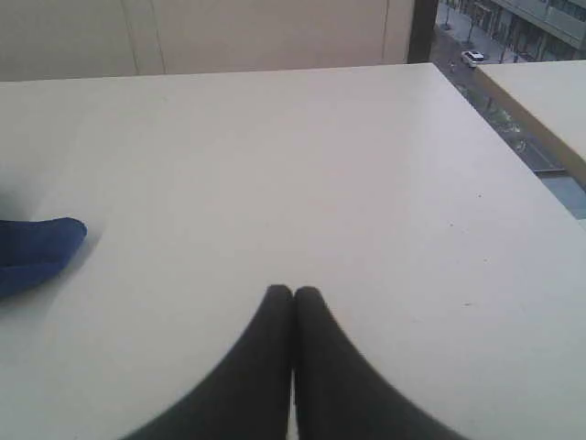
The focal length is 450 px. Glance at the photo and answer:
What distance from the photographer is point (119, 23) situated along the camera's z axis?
81.6 cm

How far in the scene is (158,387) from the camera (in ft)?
0.91

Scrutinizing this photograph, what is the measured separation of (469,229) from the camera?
39.1 cm

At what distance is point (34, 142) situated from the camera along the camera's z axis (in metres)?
0.53

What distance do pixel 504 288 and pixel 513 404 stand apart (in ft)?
0.31

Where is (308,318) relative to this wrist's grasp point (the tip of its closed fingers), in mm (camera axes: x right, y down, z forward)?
(4, -7, -24)

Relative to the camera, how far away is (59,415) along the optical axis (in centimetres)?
26.3

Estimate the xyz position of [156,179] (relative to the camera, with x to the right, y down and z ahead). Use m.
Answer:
(-0.139, -0.022, 0.463)

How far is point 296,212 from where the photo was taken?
1.359 ft

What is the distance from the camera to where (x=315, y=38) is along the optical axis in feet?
2.94

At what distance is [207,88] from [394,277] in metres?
0.42

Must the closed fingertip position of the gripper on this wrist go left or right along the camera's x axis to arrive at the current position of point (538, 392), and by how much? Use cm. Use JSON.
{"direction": "right", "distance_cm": 14.7}

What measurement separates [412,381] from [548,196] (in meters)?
0.25

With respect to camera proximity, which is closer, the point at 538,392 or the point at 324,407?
the point at 324,407

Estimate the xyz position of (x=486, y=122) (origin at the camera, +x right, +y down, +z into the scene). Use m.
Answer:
(0.234, -0.094, 0.546)

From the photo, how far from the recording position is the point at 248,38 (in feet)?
2.87

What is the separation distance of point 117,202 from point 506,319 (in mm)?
345

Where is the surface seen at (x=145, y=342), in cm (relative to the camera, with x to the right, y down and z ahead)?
(-9.8, 9.5, 30.3)

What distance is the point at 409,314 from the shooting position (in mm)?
318

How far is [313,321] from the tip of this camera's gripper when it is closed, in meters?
0.03

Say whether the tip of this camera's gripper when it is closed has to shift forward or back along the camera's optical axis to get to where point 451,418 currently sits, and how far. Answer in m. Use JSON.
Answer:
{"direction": "forward", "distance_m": 0.139}

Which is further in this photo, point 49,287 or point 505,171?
point 505,171

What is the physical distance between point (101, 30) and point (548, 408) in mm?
855

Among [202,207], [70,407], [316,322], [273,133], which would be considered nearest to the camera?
[316,322]

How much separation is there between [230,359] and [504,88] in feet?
2.21

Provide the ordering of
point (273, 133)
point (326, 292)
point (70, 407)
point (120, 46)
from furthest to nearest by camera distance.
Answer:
1. point (120, 46)
2. point (273, 133)
3. point (326, 292)
4. point (70, 407)
